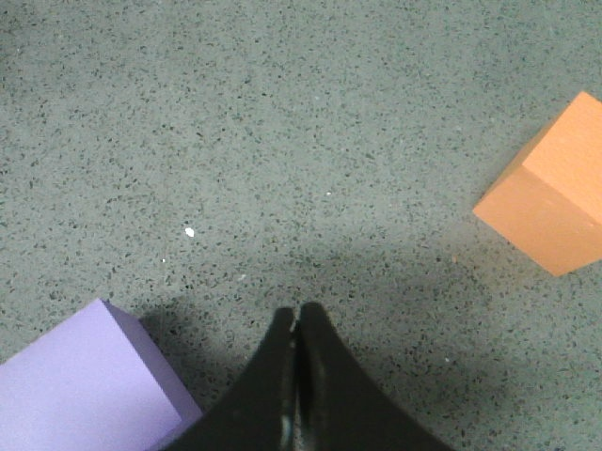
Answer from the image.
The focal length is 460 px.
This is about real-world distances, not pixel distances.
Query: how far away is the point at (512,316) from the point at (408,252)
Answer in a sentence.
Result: As the crow flies, the point at (408,252) to the point at (512,316) is 6.5 cm.
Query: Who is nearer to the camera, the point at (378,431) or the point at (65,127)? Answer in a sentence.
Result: Checking the point at (378,431) against the point at (65,127), the one with less depth is the point at (378,431).
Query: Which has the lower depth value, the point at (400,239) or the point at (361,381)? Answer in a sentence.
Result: In the comparison between the point at (400,239) and the point at (361,381), the closer to the camera is the point at (361,381).
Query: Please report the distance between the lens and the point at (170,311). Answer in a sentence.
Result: The camera sees the point at (170,311) at a depth of 24.5 cm.
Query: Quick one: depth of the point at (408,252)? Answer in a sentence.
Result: Looking through the camera, the point at (408,252) is about 26.6 cm away.
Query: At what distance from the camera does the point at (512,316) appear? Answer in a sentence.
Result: Looking through the camera, the point at (512,316) is about 25.7 cm away.
